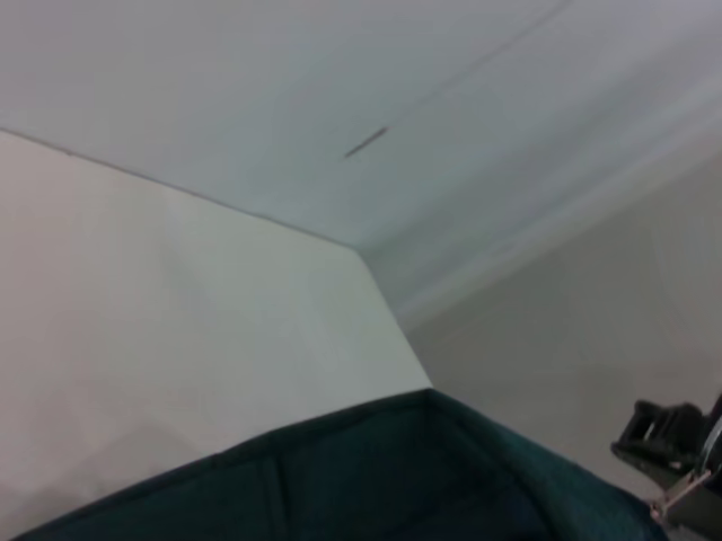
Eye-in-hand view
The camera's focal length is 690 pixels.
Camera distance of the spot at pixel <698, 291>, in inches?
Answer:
That's 58.1 inches.
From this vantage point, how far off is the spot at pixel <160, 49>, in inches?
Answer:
14.7 inches from the camera.
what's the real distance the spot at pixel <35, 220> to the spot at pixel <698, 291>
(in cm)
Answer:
Around 143.3 centimeters, point to point.
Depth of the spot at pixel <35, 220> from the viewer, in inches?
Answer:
It's 14.1 inches away.
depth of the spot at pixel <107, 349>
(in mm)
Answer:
I'd estimate 352 millimeters.
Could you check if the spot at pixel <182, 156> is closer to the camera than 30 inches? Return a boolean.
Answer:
true
